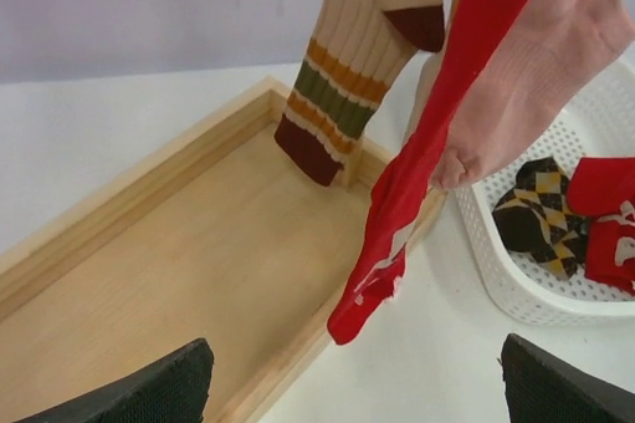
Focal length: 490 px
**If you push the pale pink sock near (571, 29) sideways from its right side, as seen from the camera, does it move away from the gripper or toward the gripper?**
Toward the gripper.

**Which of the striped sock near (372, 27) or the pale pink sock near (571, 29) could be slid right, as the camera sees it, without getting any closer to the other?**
The pale pink sock.

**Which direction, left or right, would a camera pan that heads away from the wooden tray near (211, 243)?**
Right.

